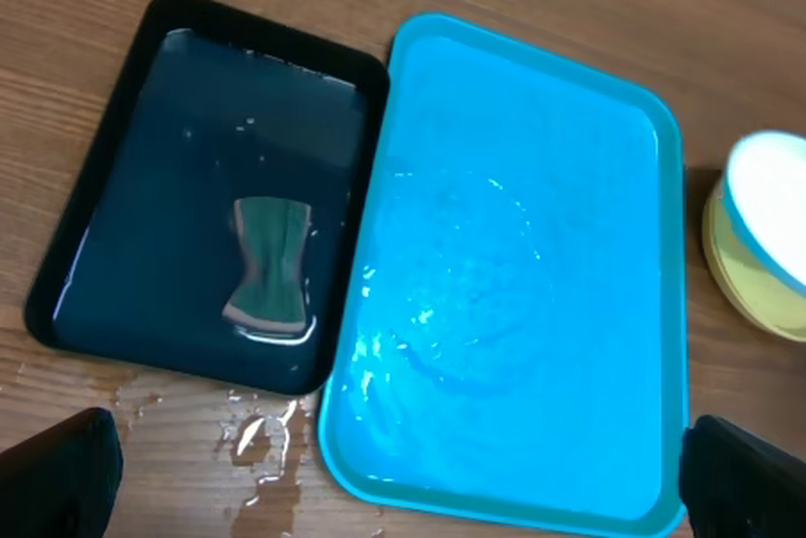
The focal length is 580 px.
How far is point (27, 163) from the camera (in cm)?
39.0
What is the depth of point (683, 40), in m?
0.645
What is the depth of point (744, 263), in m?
0.519
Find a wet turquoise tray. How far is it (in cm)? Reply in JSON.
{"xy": [504, 406], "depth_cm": 44.2}
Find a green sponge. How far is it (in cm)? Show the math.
Location: (263, 308)
Opposite edges: (263, 331), (270, 197)
Span in the image = √((270 - 263)² + (331 - 197)²) = 134 px
Actual span ≈ 9.2 cm
Distance = focal length · actual span / span in the image = 580 · 9.2 / 134 = 39.8 cm
